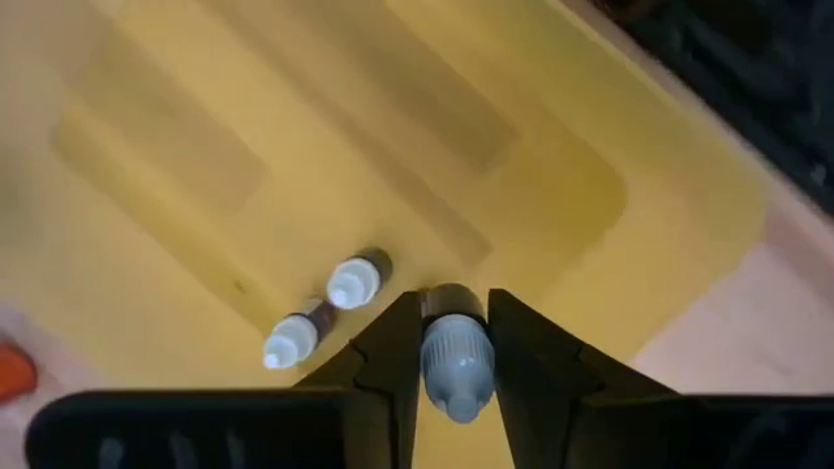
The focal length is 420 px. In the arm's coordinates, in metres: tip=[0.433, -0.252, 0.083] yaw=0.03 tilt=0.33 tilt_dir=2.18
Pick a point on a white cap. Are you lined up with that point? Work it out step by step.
White cap: pixel (293, 338)
Spot straight below the gripper: (459, 312)
Gap right in the image ~ -0.069 m
Gap up in the image ~ -0.023 m
Image right, in the arm's axes = (cos(yaw), sin(yaw)) = (cos(0.03), sin(0.03)) = (1.000, 0.030)
Image up, in the arm's axes = (-sin(yaw), cos(yaw)) = (-0.030, 1.000)
Move = gap right * image right + gap up * image up = -0.069 * (1.000, 0.030) + (-0.023) * (-0.030, 1.000) = (-0.068, -0.025) m
New position = tip + move = (0.433, -0.252) + (-0.068, -0.025) = (0.365, -0.277) m
Distance to move = sqrt((-0.068)**2 + (-0.025)**2) = 0.072 m
Lined up (within 0.02 m)? 0.072 >= 0.02, so no
